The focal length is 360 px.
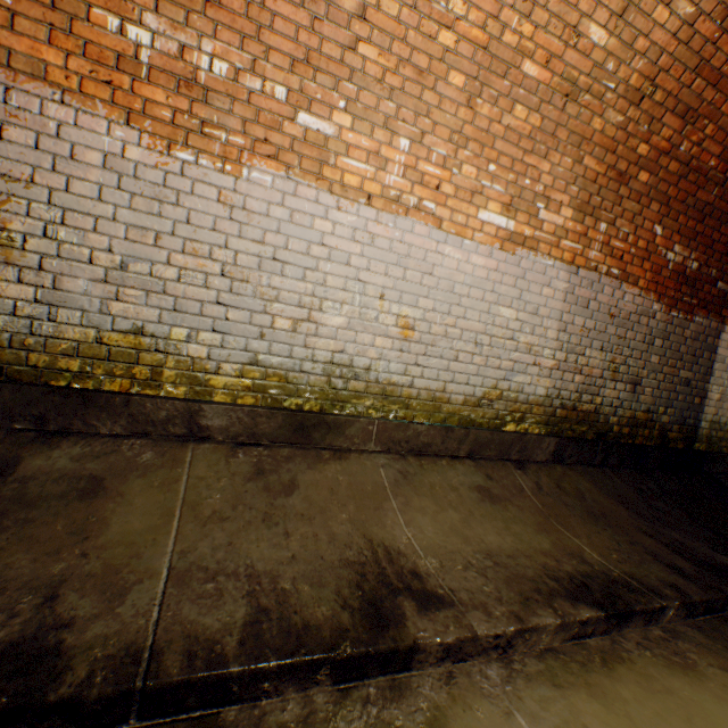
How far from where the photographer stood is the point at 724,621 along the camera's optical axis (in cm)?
213

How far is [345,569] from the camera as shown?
5.77 feet

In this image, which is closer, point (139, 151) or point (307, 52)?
point (139, 151)

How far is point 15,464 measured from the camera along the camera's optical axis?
179 cm

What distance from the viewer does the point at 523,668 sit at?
154 centimetres

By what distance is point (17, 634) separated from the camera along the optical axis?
3.78 ft

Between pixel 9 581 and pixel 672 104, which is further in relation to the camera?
pixel 672 104

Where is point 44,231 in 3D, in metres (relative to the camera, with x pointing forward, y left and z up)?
(2.05, 1.80, 0.75)

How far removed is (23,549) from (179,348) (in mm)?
1240

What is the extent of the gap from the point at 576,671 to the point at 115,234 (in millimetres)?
3237

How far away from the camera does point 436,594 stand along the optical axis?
1.71m

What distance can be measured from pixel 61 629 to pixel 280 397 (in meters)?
1.60

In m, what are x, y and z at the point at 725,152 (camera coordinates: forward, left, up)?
(3.64, -3.61, 2.11)

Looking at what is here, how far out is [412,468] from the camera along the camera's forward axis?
2.70 m

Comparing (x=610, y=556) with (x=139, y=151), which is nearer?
(x=139, y=151)

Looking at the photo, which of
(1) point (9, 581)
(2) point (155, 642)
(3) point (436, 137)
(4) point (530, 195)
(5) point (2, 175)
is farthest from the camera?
(4) point (530, 195)

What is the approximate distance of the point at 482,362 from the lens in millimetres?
3221

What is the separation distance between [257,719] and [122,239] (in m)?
2.41

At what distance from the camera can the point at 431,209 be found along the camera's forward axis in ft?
9.46

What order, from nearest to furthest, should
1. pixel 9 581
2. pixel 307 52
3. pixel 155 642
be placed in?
pixel 155 642 → pixel 9 581 → pixel 307 52

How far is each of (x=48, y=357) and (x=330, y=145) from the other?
2.23 meters

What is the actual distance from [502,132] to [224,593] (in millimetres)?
3599

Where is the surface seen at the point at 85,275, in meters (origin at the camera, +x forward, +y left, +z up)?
(2.14, 1.64, 0.52)
